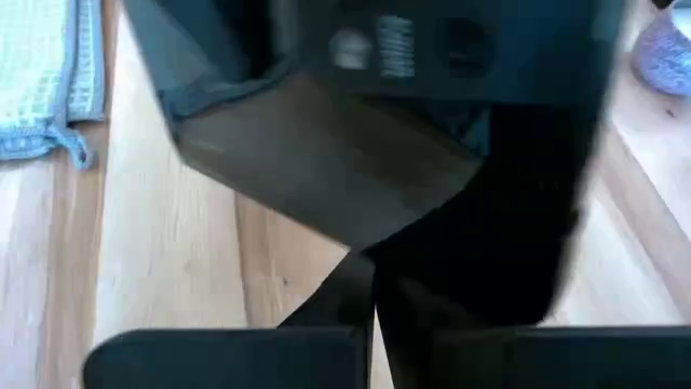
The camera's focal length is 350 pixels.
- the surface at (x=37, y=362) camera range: 15 cm.
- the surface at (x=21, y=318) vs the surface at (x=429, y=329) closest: The surface at (x=429, y=329).
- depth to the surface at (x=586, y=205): 20 cm.
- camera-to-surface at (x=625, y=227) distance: 19 cm.
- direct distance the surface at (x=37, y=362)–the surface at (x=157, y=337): 17 cm.
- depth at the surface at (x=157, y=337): 3 cm.
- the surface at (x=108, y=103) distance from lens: 21 cm.
